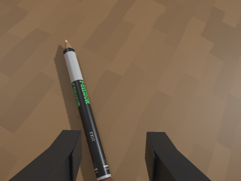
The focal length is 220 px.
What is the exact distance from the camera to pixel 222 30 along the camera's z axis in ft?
0.76

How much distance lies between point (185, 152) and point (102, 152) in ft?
0.21

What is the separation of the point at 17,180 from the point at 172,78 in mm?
153

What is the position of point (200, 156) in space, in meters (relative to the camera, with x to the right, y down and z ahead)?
(0.061, 0.050, 0.168)

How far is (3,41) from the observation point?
186 mm

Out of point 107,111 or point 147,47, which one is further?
point 147,47

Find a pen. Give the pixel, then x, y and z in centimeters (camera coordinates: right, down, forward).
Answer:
(86, 115), at (-2.4, 1.8, 15.9)

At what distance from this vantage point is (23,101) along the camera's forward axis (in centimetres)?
16.6

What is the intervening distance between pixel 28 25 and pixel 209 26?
0.583ft

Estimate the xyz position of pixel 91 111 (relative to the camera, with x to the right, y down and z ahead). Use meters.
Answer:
(-0.021, 0.015, 0.163)

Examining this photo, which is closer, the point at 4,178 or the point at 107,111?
the point at 4,178

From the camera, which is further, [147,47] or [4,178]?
[147,47]

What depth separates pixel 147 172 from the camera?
0.516 ft

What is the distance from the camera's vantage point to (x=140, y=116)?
175 millimetres

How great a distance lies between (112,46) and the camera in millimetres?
200

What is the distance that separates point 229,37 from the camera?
229mm

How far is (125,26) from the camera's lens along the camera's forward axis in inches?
8.41
